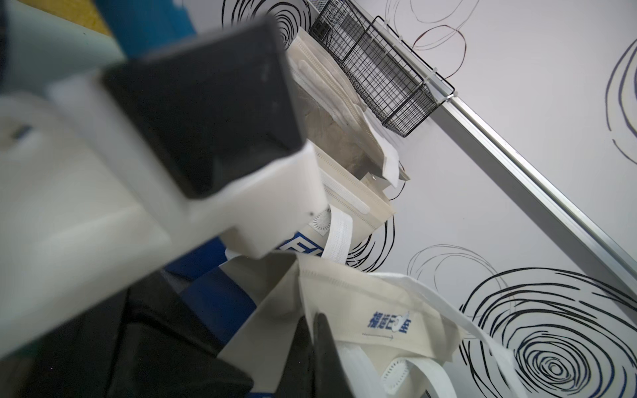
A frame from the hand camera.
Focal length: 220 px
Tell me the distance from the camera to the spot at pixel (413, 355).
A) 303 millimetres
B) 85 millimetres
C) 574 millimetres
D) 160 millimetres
D

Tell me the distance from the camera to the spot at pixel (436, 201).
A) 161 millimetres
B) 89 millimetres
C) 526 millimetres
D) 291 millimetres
C

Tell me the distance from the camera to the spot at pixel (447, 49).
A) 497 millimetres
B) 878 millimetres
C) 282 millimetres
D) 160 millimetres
A

